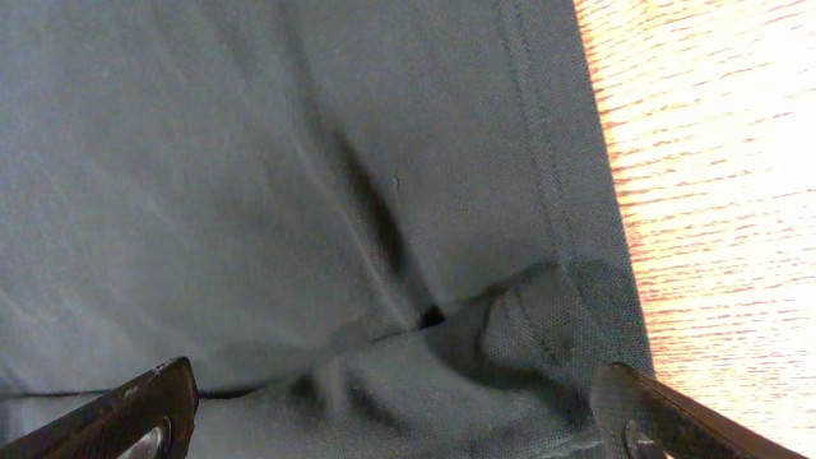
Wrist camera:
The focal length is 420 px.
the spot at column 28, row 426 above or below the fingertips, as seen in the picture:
Below.
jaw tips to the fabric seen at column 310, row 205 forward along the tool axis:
2.9 in.
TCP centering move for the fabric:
1.4 in to the left, 0.5 in up.
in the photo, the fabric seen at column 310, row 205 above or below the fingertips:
Above.
